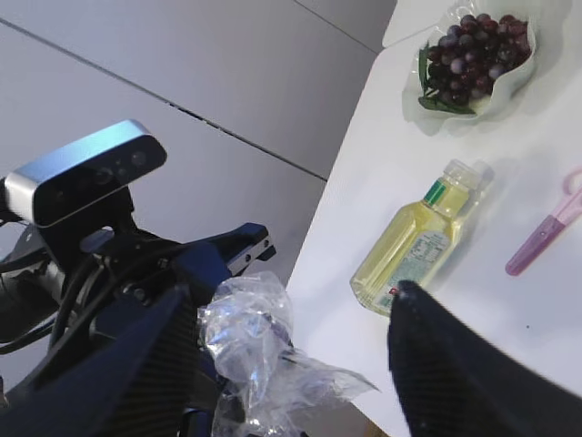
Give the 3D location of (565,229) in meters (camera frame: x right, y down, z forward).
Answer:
(0.252, 0.027, 0.417)

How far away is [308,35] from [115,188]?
1145mm

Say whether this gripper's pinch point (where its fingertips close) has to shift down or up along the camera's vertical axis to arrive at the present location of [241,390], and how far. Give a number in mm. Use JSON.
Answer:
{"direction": "down", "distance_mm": 41}

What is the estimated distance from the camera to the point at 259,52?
4.024ft

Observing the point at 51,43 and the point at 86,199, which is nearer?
the point at 86,199

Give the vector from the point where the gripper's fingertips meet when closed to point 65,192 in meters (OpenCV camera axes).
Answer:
(-0.117, -0.030, 0.111)

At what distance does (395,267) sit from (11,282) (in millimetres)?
385

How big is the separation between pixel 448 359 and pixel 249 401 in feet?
0.320

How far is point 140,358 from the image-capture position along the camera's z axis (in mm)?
82

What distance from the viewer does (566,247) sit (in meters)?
0.411

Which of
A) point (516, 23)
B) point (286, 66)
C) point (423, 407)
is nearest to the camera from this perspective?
point (423, 407)

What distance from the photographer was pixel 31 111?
1.027 m

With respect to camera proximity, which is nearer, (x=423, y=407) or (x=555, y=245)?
(x=423, y=407)

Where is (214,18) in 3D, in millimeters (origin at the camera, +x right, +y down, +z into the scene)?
(-207, -477, 1175)

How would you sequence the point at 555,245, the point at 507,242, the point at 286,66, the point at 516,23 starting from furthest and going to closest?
1. the point at 286,66
2. the point at 516,23
3. the point at 507,242
4. the point at 555,245

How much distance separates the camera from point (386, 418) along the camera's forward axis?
524mm

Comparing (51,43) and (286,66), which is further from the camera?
(286,66)

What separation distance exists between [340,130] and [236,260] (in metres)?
1.117

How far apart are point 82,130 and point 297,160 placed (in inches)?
21.97

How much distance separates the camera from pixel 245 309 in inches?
6.53

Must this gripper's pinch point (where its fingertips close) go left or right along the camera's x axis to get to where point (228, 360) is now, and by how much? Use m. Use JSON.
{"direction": "left", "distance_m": 0.022}

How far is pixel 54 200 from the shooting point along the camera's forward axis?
0.231m

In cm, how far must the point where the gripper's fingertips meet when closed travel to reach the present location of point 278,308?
4.8

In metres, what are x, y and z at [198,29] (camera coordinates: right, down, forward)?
(-0.244, -0.443, 1.160)

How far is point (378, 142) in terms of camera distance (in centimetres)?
78.7

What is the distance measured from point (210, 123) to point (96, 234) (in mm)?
953

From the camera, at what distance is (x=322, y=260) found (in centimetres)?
80.2
